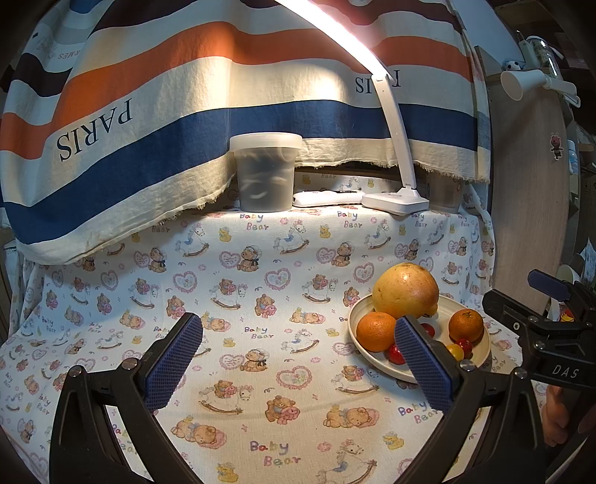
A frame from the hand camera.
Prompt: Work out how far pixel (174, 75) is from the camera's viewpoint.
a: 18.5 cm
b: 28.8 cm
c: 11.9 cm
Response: a: 18.5 cm

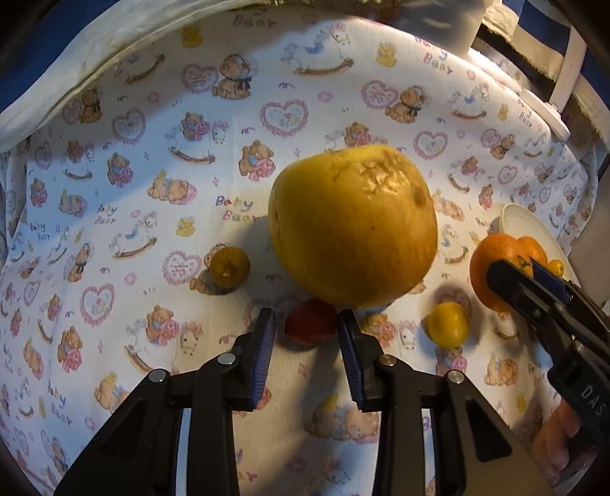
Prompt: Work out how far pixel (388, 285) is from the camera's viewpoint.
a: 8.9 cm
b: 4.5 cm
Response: a: 8.9 cm

